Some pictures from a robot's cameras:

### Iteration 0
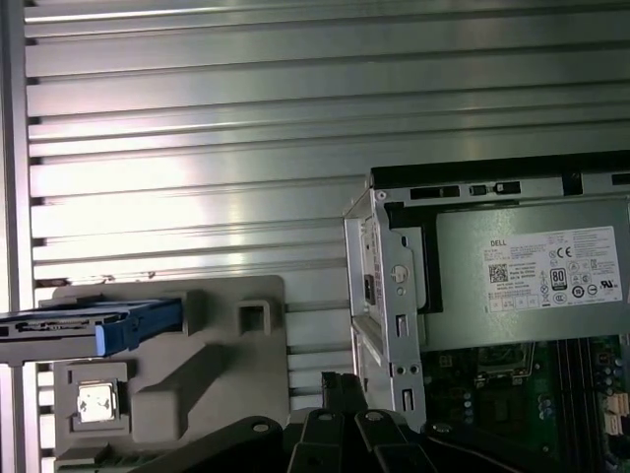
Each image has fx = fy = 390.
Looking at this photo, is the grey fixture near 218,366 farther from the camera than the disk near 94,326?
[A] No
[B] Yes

B

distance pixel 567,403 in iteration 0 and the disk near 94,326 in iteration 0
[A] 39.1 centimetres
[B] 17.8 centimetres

A


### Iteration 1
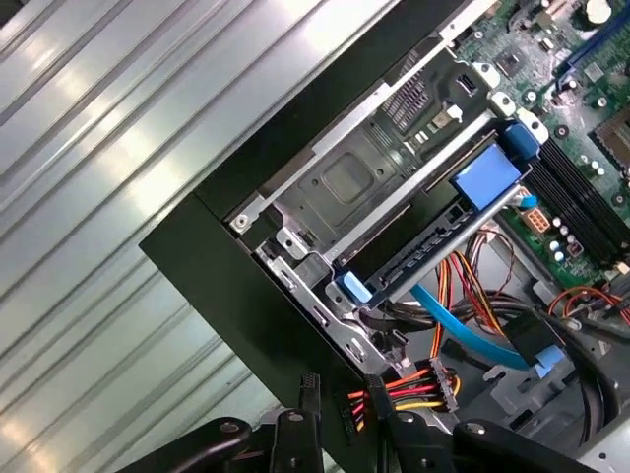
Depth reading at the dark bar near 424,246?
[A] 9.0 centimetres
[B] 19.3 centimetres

B

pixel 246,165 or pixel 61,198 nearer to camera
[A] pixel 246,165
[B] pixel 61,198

A

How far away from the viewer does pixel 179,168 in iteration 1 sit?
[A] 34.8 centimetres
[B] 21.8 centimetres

A


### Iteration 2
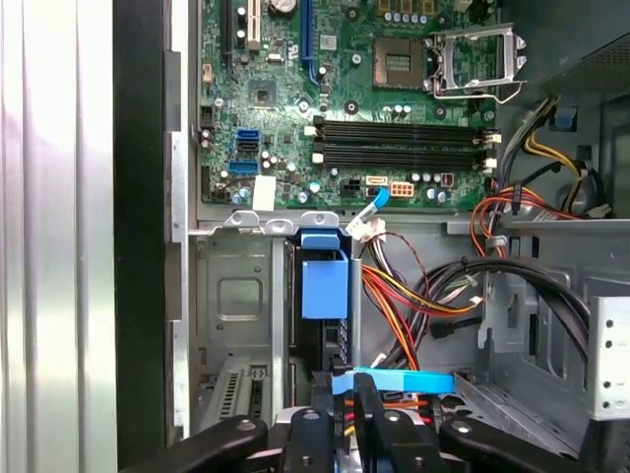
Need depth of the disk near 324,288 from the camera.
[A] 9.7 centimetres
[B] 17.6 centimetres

B

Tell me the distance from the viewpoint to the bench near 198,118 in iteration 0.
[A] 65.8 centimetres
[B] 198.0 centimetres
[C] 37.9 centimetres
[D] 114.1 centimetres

C

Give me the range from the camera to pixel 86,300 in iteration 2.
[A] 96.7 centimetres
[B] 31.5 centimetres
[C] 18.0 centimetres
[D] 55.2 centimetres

B

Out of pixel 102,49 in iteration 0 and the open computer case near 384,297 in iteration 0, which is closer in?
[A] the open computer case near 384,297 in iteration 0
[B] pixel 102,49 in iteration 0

A

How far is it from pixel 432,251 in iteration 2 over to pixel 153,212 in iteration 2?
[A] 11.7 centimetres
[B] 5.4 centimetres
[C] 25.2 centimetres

C

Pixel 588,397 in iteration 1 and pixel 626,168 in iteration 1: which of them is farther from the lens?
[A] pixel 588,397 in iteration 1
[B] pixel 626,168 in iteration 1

B

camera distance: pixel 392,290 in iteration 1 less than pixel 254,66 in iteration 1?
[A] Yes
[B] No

A

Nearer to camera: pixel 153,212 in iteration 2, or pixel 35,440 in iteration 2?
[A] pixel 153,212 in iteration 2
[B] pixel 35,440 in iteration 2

A

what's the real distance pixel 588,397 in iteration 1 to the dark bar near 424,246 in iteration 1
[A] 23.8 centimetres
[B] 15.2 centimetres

B

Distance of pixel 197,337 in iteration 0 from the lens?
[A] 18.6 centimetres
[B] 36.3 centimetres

B

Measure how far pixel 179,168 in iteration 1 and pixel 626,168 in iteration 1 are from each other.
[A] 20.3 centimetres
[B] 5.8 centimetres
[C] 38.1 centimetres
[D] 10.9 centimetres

C

